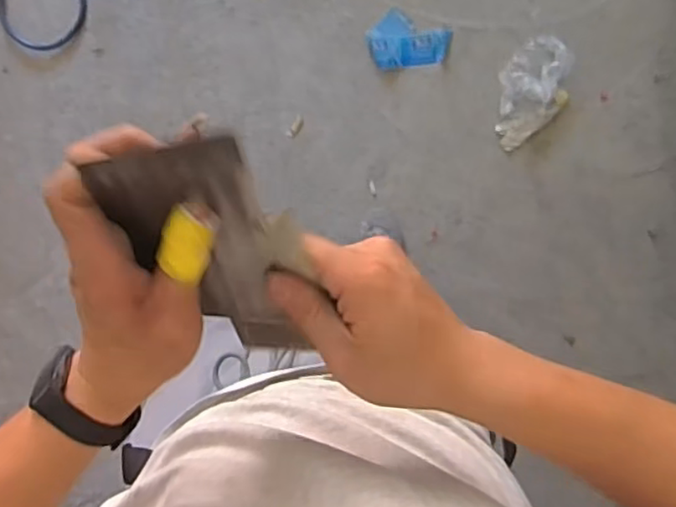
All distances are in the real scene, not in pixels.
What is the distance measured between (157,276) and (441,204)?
43.31 inches

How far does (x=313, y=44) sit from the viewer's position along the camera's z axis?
136.0cm

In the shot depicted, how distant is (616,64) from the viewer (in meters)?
1.29

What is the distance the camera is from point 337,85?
1.37 m

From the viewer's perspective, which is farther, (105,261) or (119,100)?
(119,100)

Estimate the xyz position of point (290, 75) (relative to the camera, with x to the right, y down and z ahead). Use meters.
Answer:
(-0.103, -0.382, 1.374)

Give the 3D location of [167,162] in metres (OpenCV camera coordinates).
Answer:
(-0.078, -0.042, 0.292)

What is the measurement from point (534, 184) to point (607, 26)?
333mm

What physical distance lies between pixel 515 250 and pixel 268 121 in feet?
1.96

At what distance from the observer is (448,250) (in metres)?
1.38

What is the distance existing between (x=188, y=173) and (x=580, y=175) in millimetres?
1192

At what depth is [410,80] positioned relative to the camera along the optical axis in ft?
4.43

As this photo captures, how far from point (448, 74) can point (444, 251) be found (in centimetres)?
37.0

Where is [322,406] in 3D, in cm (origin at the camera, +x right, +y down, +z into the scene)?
(-1.2, 11.0, 46.7)

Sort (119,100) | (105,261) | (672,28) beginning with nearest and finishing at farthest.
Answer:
(105,261) → (672,28) → (119,100)

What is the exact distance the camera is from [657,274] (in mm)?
1371

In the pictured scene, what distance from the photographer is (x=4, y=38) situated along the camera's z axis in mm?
1394

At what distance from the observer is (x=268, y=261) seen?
35.5cm

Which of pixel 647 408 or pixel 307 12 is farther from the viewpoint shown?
pixel 307 12

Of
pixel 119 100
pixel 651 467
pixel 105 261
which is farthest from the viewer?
pixel 119 100

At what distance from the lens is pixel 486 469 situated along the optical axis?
18.27 inches

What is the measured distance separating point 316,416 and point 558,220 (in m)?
1.05

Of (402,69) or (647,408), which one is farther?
(402,69)
